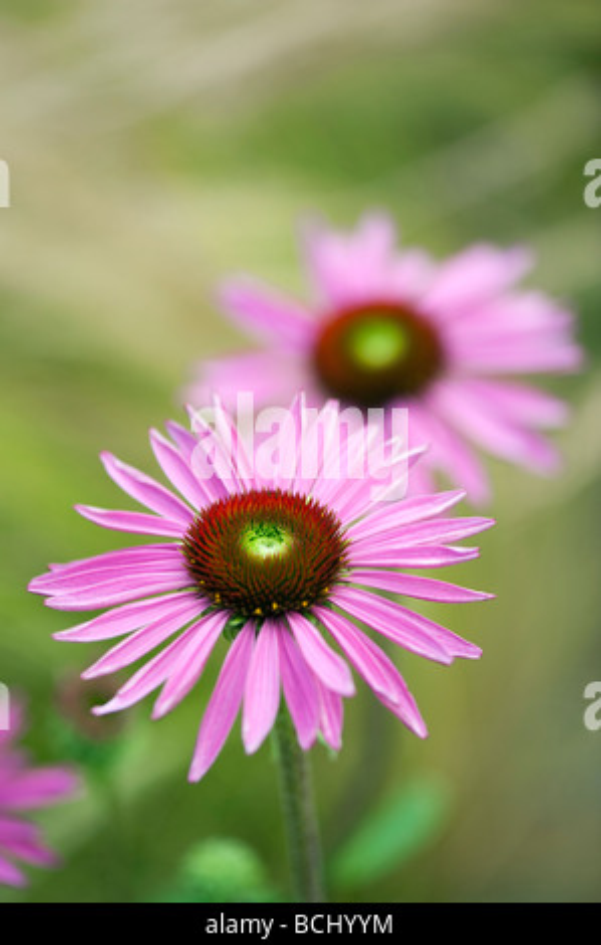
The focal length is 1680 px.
The width across the echinacea flower at (268, 578) works out to 8.8cm.
The span of the drooping petal at (224, 702) along its longest direction is 3.3cm.
The green flower stem is roughly 0.7cm across.
The real width of the flower disc florets at (266, 553) is roughly 3.3cm.
